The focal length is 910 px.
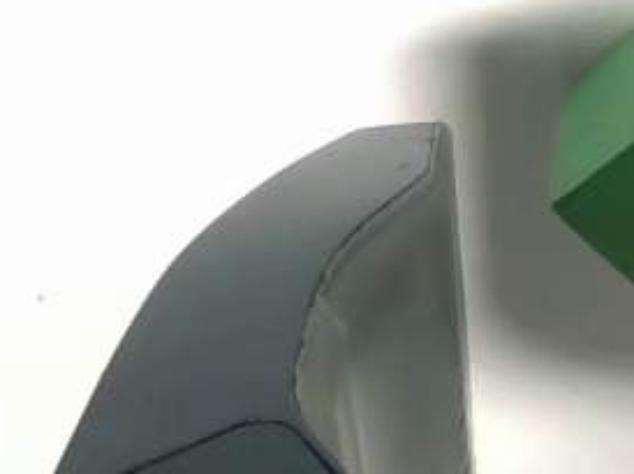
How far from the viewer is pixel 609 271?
17.8cm

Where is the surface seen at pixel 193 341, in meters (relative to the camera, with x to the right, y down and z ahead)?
(-0.011, 0.010, 0.088)

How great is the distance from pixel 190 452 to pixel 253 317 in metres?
0.016

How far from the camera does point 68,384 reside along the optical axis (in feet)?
0.795

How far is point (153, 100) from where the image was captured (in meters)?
0.184

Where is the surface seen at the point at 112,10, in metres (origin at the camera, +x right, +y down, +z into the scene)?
(-0.038, -0.043, 0.175)

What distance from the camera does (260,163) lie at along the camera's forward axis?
0.612 feet

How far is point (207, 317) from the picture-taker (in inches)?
3.56

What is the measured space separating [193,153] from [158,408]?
0.113m

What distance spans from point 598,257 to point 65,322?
0.129 m

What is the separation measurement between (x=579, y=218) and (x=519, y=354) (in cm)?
7.7

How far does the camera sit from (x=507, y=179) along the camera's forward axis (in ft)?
0.566

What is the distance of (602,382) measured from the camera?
195 millimetres

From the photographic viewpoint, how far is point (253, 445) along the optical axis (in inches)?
2.98

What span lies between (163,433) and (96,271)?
142 mm

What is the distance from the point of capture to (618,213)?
0.407ft

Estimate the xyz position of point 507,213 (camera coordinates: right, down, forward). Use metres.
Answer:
(0.038, -0.005, 0.177)
